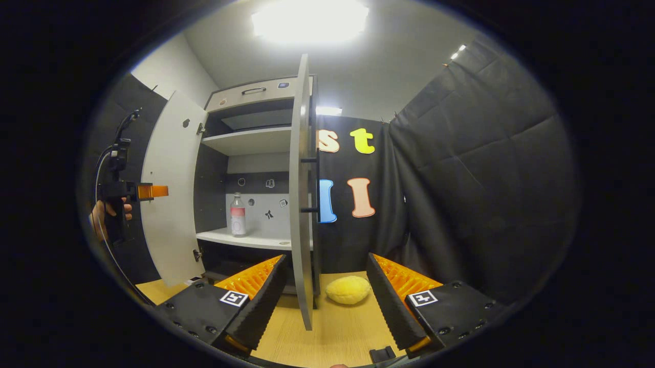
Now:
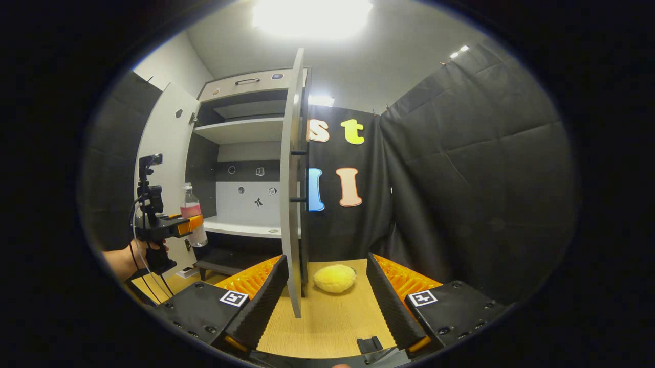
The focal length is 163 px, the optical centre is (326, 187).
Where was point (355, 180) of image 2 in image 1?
[367, 190]
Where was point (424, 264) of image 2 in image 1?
[440, 273]
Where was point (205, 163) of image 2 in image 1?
[215, 174]
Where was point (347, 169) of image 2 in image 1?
[359, 179]
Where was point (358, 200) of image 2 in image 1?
[371, 210]
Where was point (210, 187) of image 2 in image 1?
[220, 199]
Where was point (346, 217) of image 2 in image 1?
[359, 229]
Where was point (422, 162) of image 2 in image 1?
[435, 168]
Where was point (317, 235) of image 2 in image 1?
[330, 247]
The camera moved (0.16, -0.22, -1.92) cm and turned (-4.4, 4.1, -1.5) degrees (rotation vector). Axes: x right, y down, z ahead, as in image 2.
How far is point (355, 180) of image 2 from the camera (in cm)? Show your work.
Same point in image 1: (367, 190)
Lens distortion: small
Corrected for the turn = (367, 190) rotated by (4.4, -4.1, 1.5) degrees = (355, 178)
Disparity in y = 178 − 180 = -2 px, too small to triangulate
Estimated depth ≈ 117.3 cm
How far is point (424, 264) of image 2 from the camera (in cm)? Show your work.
Same point in image 1: (440, 273)
Lens distortion: too large to triangulate
Estimated depth ≈ 79.0 cm
